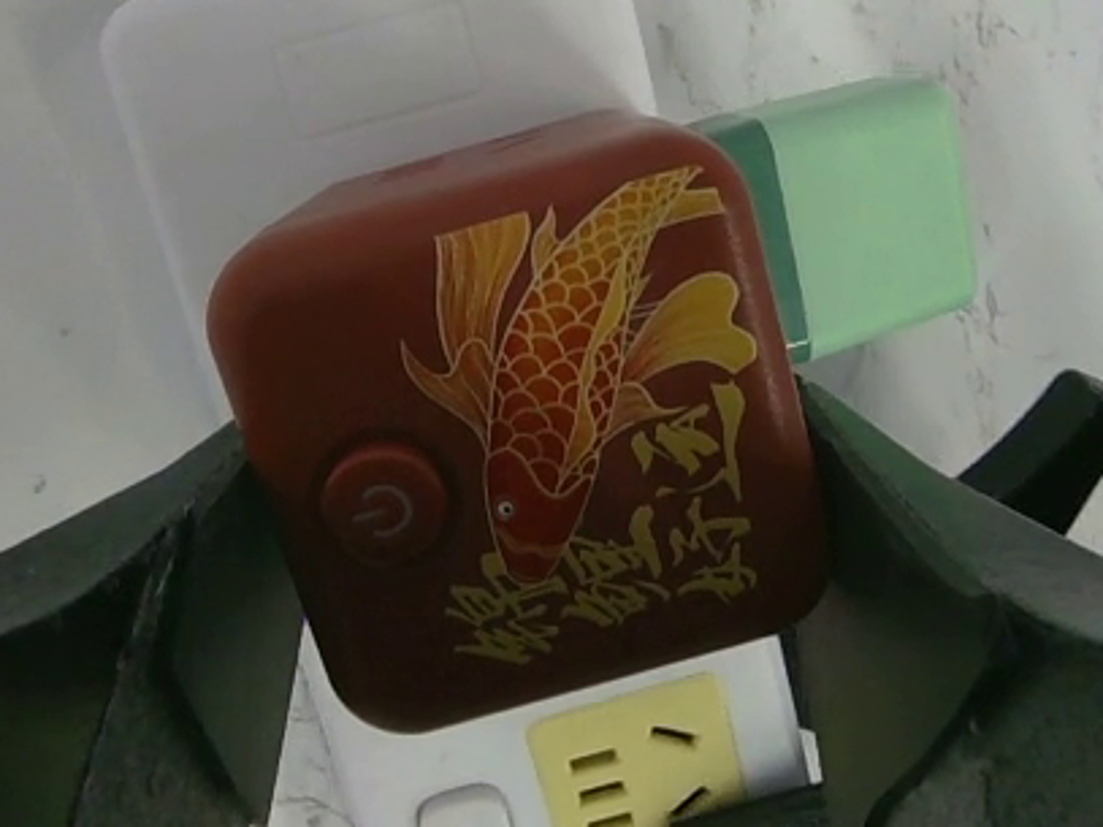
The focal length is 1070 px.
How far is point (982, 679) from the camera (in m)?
0.07
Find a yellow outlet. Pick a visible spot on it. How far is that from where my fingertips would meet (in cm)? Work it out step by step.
Where the fingertips would meet: pixel (551, 406), depth ≈ 14.9 cm
Yellow outlet: pixel (646, 757), depth ≈ 17.9 cm
Forward = object depth - fingertip depth = 17.9 - 14.9 = 3.0 cm
Right of the fingertips ≈ 1.6 cm
Down from the fingertips ≈ 6.4 cm
Distance = sqrt(forward^2 + right^2 + down^2) = sqrt(3.0^2 + 1.6^2 + 6.4^2) = 7.2 cm
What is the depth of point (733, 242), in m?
0.11
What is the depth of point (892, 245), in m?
0.18
